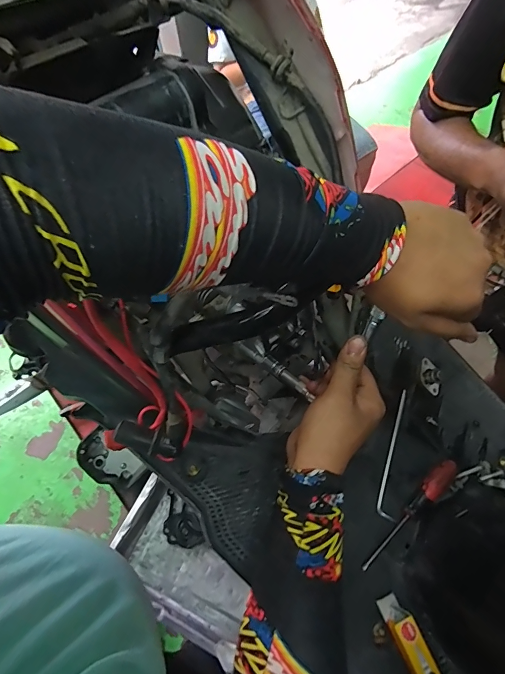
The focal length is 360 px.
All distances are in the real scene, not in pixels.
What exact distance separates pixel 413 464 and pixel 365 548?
0.118 m

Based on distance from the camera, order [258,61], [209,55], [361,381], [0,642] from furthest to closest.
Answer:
[209,55], [258,61], [361,381], [0,642]

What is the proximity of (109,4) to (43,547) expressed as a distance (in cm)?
51.8

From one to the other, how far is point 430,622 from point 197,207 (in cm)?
48.2

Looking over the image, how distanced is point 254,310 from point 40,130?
198mm

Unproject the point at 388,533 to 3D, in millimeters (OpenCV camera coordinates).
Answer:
(157, 227, 421)

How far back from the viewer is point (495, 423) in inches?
19.33

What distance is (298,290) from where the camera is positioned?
0.305 meters

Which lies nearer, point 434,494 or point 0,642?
point 0,642

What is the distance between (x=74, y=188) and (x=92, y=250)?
0.90 inches

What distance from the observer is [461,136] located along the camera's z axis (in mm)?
554

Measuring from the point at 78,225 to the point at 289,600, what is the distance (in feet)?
1.063

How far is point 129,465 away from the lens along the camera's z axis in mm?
707

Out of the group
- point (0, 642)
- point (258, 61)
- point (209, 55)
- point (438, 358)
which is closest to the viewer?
point (0, 642)

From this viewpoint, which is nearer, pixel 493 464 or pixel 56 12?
pixel 56 12

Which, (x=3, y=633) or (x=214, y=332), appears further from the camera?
(x=214, y=332)

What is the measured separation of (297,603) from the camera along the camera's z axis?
0.993 ft

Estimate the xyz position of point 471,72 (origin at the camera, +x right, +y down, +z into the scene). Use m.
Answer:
(0.315, -0.380, 0.523)

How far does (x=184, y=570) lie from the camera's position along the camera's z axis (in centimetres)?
62.2

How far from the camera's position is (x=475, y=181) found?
0.526 m

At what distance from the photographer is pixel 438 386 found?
497mm

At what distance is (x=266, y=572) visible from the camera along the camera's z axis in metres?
0.331

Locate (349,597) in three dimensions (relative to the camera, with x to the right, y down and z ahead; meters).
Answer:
(0.105, 0.281, 0.393)
